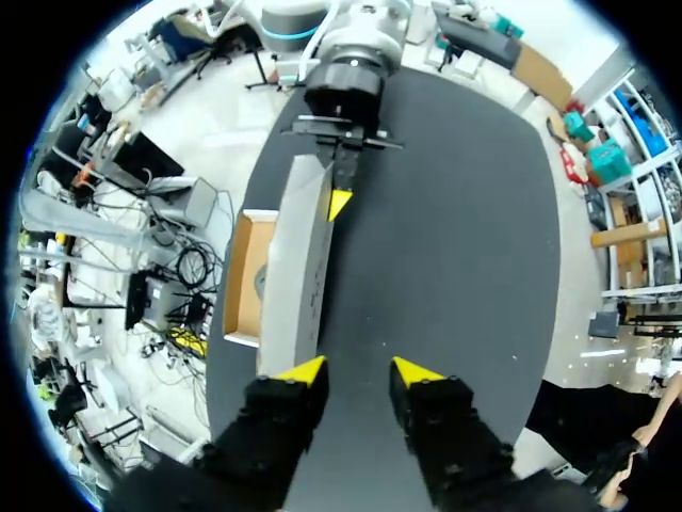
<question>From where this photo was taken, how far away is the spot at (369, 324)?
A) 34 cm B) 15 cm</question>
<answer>A</answer>
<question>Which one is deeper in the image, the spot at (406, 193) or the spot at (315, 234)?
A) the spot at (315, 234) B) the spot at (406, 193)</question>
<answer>B</answer>
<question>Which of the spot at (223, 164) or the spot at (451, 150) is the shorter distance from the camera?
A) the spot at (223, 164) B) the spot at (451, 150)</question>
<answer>B</answer>
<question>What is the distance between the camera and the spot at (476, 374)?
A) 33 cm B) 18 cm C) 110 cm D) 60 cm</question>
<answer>A</answer>
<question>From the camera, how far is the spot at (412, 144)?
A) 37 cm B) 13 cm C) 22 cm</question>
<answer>A</answer>
